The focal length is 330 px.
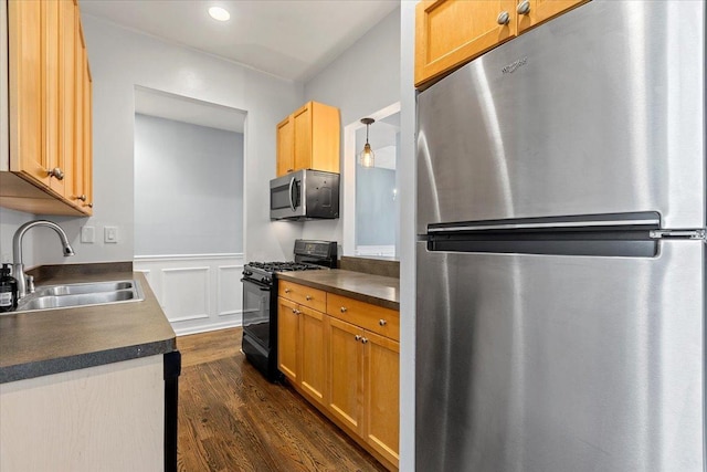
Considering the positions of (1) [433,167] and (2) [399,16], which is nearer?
(1) [433,167]

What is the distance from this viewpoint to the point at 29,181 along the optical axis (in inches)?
35.2

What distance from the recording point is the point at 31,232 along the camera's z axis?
2266 mm

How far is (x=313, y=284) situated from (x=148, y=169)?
314 centimetres

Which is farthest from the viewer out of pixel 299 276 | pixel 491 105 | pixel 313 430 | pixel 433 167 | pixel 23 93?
pixel 299 276

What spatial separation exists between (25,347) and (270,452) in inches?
54.2

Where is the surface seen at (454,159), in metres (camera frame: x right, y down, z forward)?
(0.34, -0.25, 1.11)

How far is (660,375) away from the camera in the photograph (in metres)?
0.68

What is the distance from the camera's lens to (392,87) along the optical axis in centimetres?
249

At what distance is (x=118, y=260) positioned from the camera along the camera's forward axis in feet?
8.71

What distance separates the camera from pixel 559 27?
84 centimetres

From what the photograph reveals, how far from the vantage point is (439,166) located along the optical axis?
1.18m

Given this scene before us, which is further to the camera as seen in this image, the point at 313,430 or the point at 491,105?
the point at 313,430

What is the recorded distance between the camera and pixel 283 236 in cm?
354

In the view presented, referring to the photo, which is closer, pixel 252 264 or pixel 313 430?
pixel 313 430

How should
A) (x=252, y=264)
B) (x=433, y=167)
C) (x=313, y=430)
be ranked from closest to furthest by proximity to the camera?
(x=433, y=167), (x=313, y=430), (x=252, y=264)

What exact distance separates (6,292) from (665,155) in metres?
2.06

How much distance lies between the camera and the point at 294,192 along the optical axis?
9.66ft

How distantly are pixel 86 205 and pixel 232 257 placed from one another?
2.31 metres

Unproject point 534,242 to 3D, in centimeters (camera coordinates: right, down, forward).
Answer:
(49, 2, 92)

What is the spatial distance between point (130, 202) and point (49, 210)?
2.54 ft

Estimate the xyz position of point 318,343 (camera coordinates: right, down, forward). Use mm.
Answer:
(-221, 681, 2129)

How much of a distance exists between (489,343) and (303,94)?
338 cm
